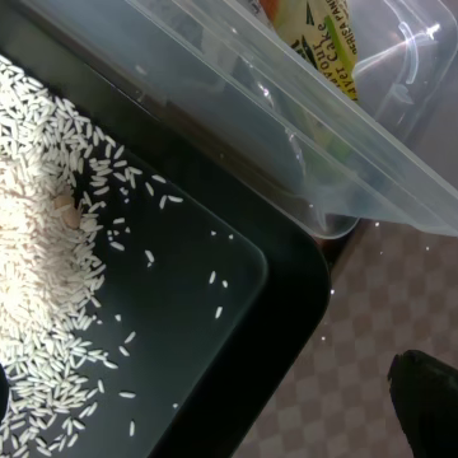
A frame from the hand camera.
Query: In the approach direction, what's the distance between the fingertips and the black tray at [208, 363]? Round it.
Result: Around 8 cm
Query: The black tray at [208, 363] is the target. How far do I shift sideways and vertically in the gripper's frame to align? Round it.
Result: 1 cm to the right; 8 cm down
